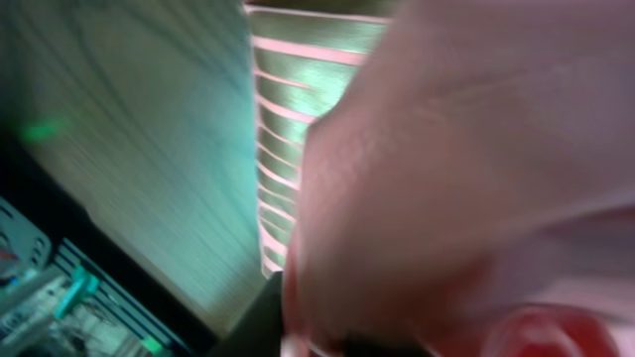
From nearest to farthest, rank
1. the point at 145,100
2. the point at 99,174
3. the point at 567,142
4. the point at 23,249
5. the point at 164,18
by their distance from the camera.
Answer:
the point at 567,142
the point at 164,18
the point at 145,100
the point at 99,174
the point at 23,249

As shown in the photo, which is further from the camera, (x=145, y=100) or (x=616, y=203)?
(x=145, y=100)

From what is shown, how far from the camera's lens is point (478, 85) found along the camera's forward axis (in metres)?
0.117

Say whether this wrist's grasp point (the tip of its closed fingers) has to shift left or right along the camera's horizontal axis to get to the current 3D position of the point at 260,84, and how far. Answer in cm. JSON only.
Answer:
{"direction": "left", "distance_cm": 2.7}

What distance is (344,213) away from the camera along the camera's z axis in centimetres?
14.4

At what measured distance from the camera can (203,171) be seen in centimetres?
20.4

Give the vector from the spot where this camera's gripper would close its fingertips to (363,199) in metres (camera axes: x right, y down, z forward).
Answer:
(0.022, -0.025, 0.047)

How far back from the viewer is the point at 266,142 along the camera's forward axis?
177 mm

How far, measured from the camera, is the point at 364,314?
6.6 centimetres

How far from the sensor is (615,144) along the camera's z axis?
4.31 inches

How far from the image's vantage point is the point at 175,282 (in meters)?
0.276

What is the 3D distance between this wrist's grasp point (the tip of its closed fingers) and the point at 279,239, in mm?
116

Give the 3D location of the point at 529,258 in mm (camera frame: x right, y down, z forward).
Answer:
(89, 34, 132)

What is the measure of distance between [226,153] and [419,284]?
126 mm

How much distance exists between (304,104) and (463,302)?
0.369ft

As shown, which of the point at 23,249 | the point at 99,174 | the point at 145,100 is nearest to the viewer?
the point at 145,100

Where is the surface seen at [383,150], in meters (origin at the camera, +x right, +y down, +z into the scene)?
(0.029, -0.011, 0.137)

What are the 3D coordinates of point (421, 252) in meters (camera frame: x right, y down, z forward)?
(0.045, 0.032, 0.135)

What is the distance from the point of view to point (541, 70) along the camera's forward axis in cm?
10.8

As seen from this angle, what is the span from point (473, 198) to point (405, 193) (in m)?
0.027

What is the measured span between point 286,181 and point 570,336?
15.1 centimetres

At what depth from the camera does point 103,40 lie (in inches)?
7.19

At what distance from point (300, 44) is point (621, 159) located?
0.128 m

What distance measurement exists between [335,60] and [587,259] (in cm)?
13.2

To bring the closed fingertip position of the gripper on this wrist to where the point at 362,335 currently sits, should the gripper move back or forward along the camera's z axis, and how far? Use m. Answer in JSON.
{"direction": "back", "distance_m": 0.036}

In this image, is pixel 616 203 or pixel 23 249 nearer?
pixel 616 203
